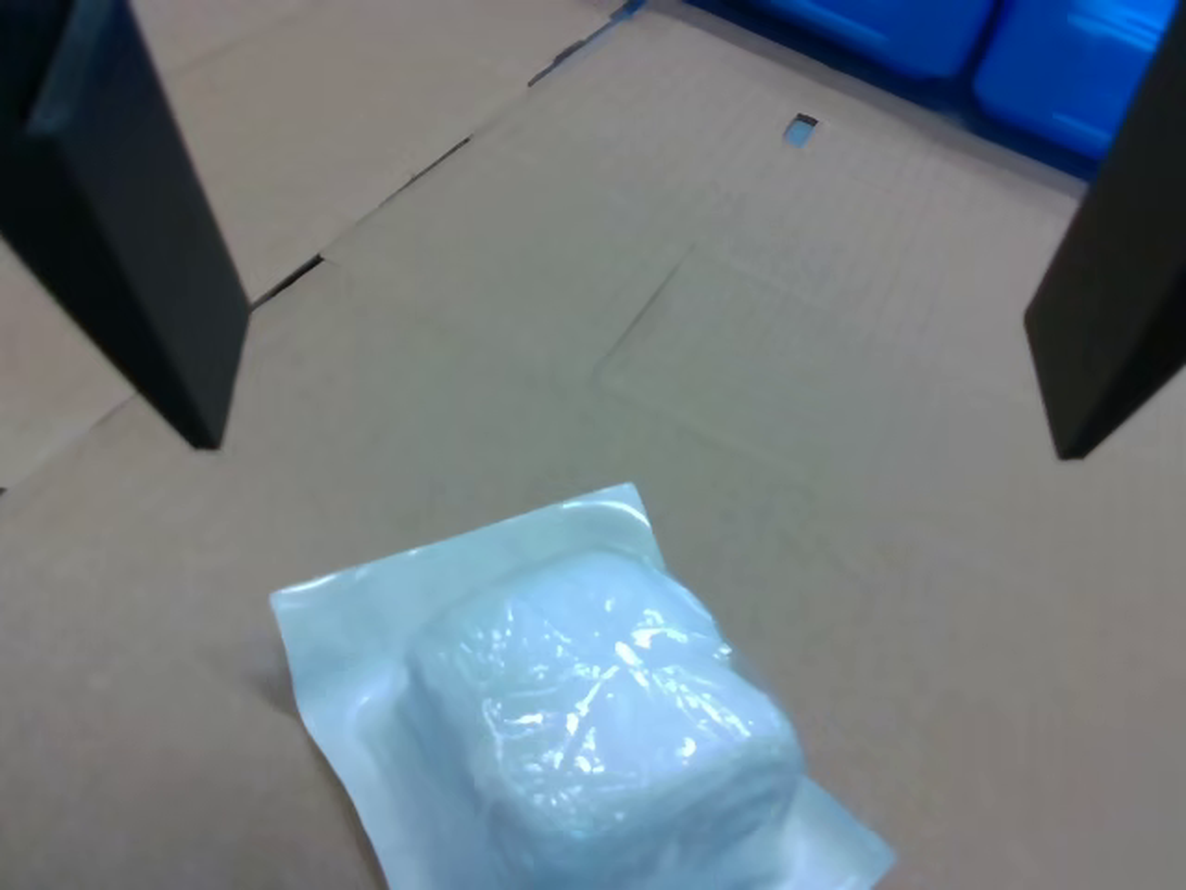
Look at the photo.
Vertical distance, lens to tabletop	162 mm
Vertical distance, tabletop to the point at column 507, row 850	25 mm
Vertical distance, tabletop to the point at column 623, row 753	34 mm
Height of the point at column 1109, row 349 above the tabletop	115 mm
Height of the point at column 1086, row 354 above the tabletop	112 mm
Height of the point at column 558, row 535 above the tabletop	17 mm
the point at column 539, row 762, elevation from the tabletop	32 mm
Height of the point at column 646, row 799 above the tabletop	33 mm
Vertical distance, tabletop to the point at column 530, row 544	17 mm
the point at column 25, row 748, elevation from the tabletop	0 mm
